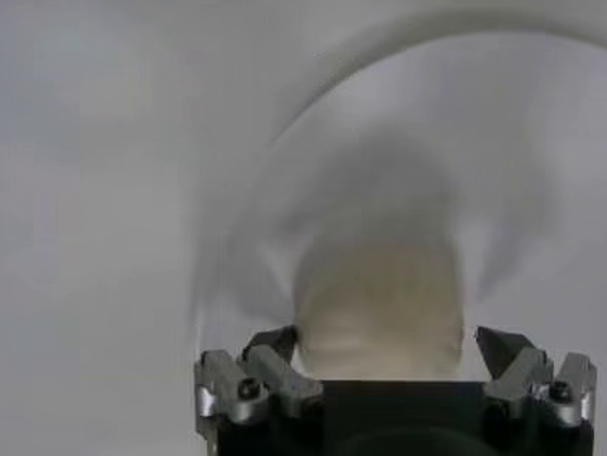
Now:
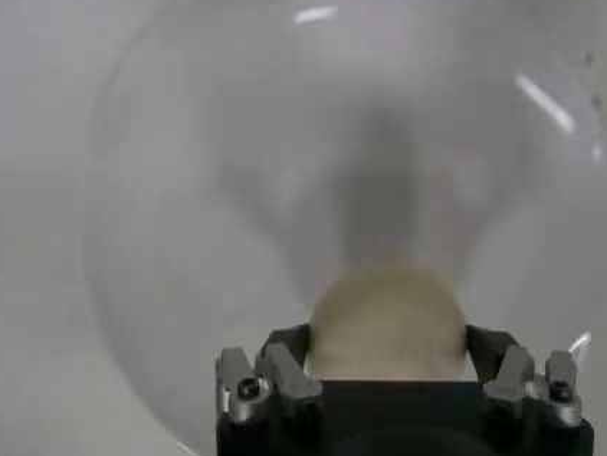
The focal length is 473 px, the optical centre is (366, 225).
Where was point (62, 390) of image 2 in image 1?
out of view
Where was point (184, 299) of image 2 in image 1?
hidden
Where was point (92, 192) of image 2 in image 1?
[201, 329]
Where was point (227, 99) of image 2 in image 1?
[354, 215]
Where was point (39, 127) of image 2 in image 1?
[137, 254]
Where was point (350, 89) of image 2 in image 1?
[491, 195]
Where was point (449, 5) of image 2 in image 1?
[606, 93]
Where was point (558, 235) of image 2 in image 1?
out of view
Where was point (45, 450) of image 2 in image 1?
out of view
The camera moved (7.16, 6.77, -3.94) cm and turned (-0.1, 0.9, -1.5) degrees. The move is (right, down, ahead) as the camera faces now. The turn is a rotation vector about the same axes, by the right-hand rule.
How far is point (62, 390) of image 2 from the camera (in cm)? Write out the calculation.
Match in image 1: out of view, so can't triangulate
Depth ~ 27.0 cm
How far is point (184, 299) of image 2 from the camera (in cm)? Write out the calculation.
Match in image 1: hidden, so can't triangulate
Depth ~ 27.6 cm
